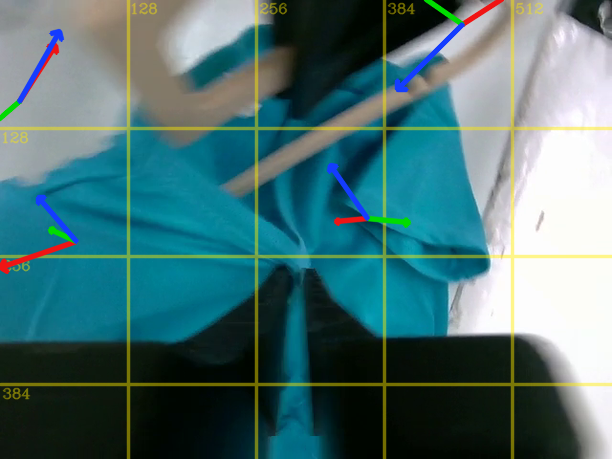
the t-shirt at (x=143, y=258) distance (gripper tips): 0.097 m
